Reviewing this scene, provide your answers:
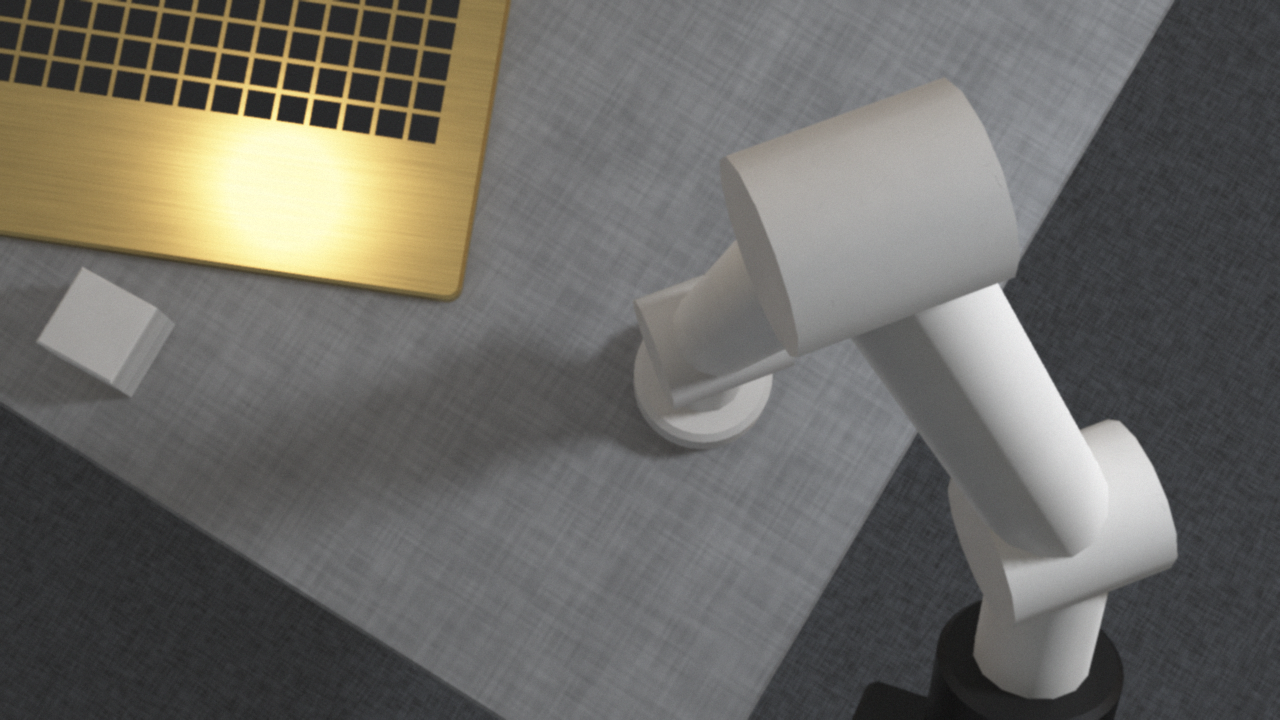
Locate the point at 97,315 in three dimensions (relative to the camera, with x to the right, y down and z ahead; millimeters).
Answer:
(-294, -24, 1064)

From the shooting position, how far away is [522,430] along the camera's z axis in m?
1.103

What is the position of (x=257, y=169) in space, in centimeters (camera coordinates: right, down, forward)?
(-21.7, -10.8, 111.6)

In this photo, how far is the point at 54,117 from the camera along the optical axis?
1121 mm

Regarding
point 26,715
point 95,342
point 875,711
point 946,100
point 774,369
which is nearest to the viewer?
point 946,100

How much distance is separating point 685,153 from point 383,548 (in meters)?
0.283

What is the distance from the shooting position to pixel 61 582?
178.2 cm

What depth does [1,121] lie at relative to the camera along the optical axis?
1.120 meters

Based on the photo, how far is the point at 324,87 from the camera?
112.5cm

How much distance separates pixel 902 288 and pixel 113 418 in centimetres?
69.5

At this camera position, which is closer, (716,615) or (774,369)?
(774,369)

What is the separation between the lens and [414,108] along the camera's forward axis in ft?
3.685

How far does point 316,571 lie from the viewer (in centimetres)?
108.8

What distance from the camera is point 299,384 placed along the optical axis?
3.630 feet

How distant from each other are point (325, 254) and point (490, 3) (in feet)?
0.573

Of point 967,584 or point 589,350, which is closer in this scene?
point 589,350

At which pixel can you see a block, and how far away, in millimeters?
(106, 332), 1062 millimeters

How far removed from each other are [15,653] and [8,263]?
0.754 m
